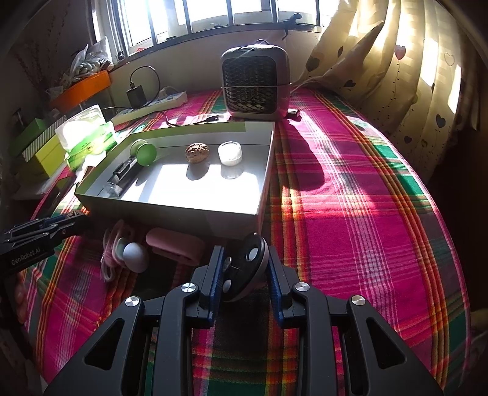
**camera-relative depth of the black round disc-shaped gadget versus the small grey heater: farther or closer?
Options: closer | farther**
closer

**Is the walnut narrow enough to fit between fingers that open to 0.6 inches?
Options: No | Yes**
No

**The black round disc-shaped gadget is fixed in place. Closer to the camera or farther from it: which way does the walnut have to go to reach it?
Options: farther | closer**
closer

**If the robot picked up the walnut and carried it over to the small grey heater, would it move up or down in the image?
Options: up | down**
up

